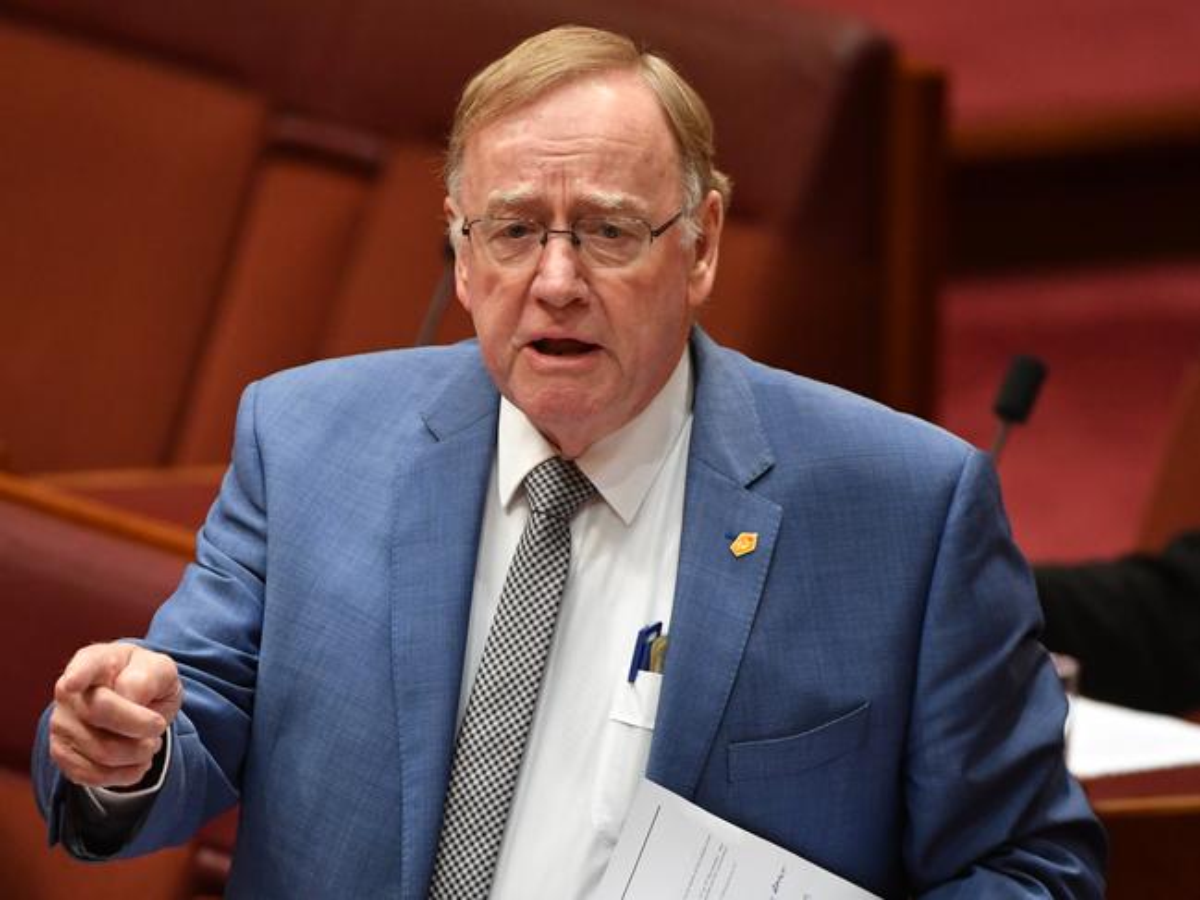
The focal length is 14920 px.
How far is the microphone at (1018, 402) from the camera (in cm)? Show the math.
Edge pixels: (1035, 355), (991, 458)
True span across the line of sight ~ 7.1 cm
Apparent span = sqrt((1035 - 991)**2 + (458 - 355)**2) = 112 px
Depth = focal length * true span / apparent span = 14920 * 7.1 / 112 = 945.8 cm
